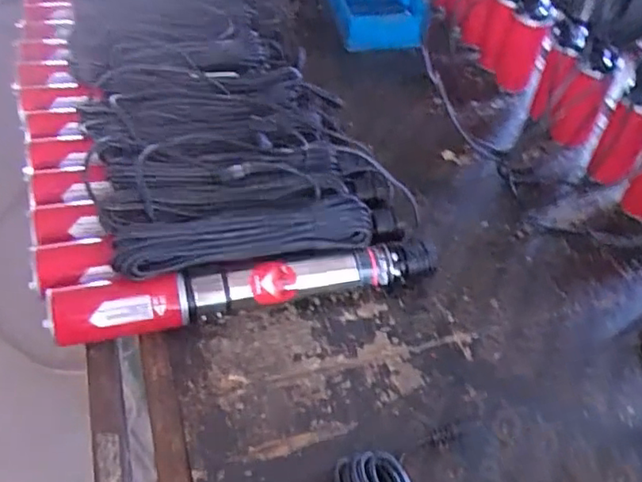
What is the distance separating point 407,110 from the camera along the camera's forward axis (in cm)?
123.8

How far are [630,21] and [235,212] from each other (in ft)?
1.866

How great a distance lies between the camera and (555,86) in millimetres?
1145

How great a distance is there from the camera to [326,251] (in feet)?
2.727

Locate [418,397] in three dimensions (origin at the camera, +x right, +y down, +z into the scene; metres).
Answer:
(0.125, 0.200, 0.754)

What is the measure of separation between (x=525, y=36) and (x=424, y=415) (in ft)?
3.416

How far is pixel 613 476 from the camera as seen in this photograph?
70.6cm

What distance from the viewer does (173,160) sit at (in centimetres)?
86.2

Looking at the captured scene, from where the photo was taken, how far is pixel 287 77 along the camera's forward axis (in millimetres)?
1074

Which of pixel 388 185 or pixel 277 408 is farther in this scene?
pixel 388 185

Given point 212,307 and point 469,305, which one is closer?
point 212,307

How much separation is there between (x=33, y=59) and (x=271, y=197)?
0.602 metres

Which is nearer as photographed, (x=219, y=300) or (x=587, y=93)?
(x=219, y=300)

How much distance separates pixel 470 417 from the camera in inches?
29.16

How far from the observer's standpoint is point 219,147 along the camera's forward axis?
90.1 cm

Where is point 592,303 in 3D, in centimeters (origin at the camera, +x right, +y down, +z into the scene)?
(41.3, 9.5, 89.5)

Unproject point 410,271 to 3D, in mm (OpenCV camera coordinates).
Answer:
(129, 44, 845)

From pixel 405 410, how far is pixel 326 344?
0.134 m

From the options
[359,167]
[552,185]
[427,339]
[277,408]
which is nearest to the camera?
[277,408]

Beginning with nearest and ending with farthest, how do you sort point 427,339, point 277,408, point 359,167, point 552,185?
point 277,408, point 427,339, point 359,167, point 552,185

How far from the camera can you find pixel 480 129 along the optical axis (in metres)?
1.197

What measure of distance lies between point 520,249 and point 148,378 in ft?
2.005

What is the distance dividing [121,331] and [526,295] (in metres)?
0.587
